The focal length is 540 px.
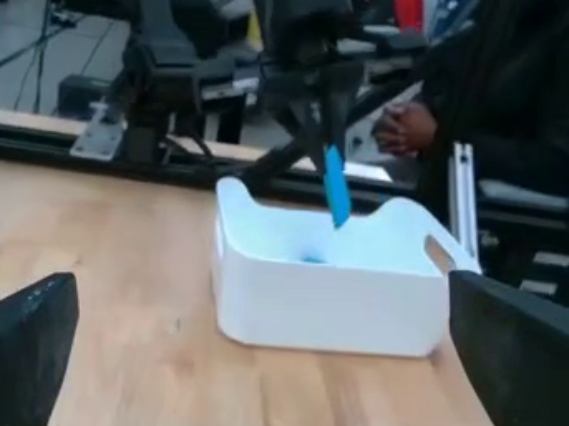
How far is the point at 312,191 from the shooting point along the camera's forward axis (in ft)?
2.177

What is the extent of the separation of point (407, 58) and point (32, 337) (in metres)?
0.412

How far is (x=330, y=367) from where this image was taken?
1.360 feet

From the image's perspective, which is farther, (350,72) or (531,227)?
(531,227)

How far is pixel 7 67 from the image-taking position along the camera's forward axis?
354.5 centimetres

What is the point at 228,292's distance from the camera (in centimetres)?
39.6

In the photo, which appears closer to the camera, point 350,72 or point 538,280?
point 350,72

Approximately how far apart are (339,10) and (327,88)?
5.6 centimetres

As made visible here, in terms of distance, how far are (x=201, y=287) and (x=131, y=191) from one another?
7.57 inches

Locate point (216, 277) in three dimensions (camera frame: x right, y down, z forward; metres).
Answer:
(-0.060, 0.055, 0.459)

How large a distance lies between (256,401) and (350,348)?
0.314 feet

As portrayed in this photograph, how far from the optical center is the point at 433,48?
0.609 meters

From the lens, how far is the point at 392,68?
44.9 centimetres

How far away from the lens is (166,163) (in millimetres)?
642

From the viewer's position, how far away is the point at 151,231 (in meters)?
0.529

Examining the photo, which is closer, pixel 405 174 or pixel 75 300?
pixel 75 300

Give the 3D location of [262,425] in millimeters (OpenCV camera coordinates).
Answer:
(-15, 135, 348)

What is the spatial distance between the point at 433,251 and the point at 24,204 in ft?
1.304

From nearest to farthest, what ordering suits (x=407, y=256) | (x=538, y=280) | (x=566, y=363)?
1. (x=566, y=363)
2. (x=407, y=256)
3. (x=538, y=280)

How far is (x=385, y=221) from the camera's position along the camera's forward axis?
0.527 m

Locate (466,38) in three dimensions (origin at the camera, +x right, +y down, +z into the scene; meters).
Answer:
(0.193, -0.188, 0.603)

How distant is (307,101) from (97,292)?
225 mm

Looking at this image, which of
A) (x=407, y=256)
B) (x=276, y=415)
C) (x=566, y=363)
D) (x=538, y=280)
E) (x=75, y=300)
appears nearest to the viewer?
(x=566, y=363)
